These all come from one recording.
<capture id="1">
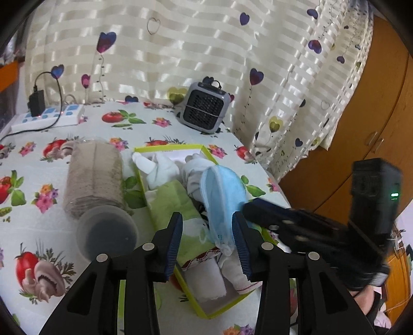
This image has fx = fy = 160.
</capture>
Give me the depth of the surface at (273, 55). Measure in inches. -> Approximately 15.4 inches
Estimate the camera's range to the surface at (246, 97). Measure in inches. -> Approximately 21.2 inches
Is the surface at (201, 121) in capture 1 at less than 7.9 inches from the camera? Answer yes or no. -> No
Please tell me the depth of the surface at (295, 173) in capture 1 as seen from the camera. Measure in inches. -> Approximately 36.2 inches
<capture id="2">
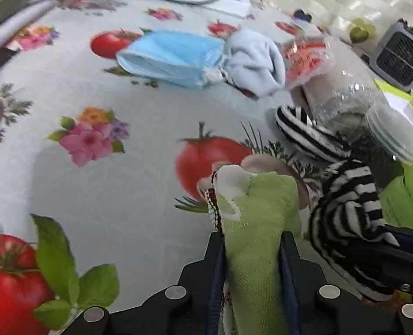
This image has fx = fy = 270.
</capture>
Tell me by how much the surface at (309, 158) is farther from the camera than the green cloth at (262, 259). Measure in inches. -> Approximately 4.9 inches
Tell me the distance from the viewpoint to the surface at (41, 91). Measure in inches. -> Approximately 7.6 inches
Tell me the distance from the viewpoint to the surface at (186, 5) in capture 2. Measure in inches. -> Approximately 15.6 inches
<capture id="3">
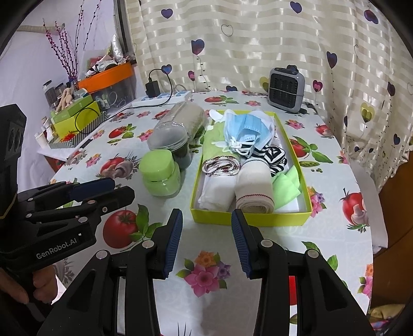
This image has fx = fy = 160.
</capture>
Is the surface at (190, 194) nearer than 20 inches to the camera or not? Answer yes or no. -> Yes
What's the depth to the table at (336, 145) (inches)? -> Approximately 11.0 inches
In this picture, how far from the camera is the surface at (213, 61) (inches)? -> Approximately 19.4 inches
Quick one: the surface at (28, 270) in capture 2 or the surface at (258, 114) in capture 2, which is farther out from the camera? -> The surface at (258, 114) in capture 2
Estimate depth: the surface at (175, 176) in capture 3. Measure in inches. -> Approximately 8.8 inches
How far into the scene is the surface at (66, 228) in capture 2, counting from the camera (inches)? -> Approximately 5.3 inches
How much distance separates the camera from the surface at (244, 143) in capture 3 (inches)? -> Approximately 7.7 inches
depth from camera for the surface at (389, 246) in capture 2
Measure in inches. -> Approximately 4.3 inches
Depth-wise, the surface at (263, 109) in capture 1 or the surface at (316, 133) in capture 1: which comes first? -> The surface at (263, 109) in capture 1
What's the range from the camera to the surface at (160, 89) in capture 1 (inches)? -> Approximately 17.7 inches
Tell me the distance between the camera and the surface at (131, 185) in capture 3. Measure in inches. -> Approximately 10.6 inches
